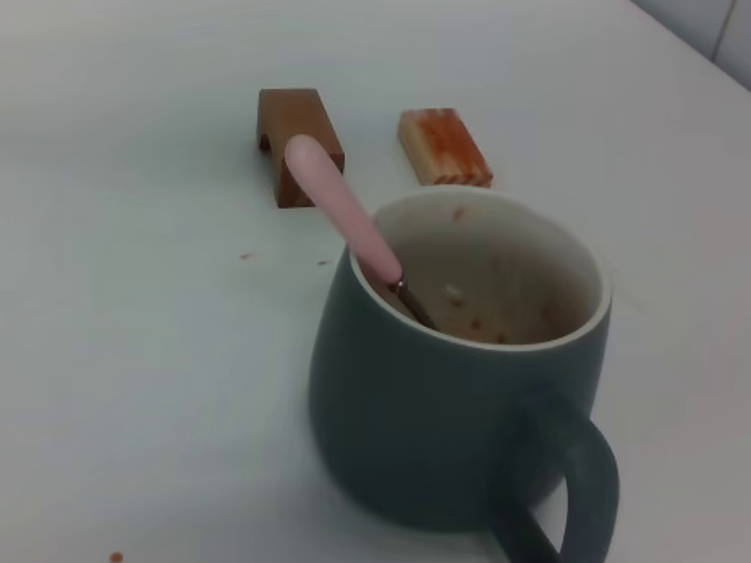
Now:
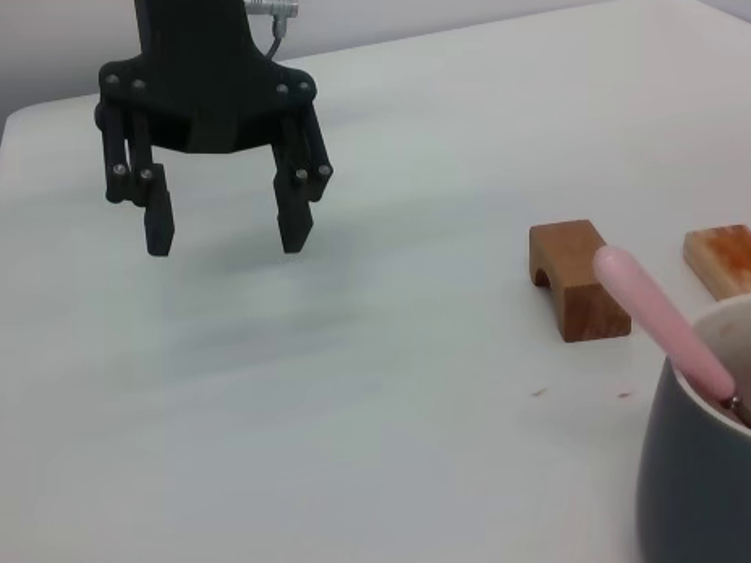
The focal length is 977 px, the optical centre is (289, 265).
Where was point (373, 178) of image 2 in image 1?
[114, 13]
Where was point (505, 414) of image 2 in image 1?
[211, 275]
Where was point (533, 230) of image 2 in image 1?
[262, 93]
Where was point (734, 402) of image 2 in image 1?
[399, 286]
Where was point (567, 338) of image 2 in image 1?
[280, 204]
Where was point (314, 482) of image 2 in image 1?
[10, 333]
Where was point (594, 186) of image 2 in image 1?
[331, 52]
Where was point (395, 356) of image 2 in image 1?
[112, 208]
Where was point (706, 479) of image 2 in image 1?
[364, 357]
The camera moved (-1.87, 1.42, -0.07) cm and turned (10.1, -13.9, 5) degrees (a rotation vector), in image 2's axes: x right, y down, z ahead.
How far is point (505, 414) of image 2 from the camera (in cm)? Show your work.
Match in image 1: (211, 275)
Lens distortion: small
Without the rotation = (211, 275) rotated by (-10.1, 13.9, -5) degrees = (460, 447)
Disparity in x = 460 − 505 = -45 px
Pixels from centre = 460 − 289 = 171 px
Depth = (focal length × move right − pixels from centre × move ahead) / disparity = (977 × (-1.87) − 171 × (-0.07)) / (-45) = (-1826.99 − (-11.97)) / (-45) = -1815.02 / (-45) = 40.3 cm
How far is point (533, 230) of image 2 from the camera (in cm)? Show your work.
Match in image 1: (262, 93)
Lens distortion: small
Without the rotation = (262, 93) rotated by (-10.1, 13.9, -5) degrees = (494, 258)
Disparity in x = 494 − 533 = -39 px
Pixels from centre = 494 − 289 = 205 px
Depth = (focal length × move right − pixels from centre × move ahead) / disparity = (977 × (-1.87) − 205 × (-0.07)) / (-39) = (-1826.99 − (-14.35)) / (-39) = -1812.64 / (-39) = 46.5 cm
